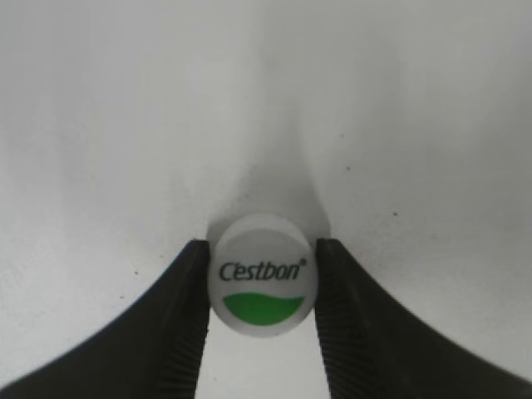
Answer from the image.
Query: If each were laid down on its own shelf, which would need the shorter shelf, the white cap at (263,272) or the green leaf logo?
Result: the green leaf logo
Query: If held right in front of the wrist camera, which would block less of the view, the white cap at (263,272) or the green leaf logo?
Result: the green leaf logo
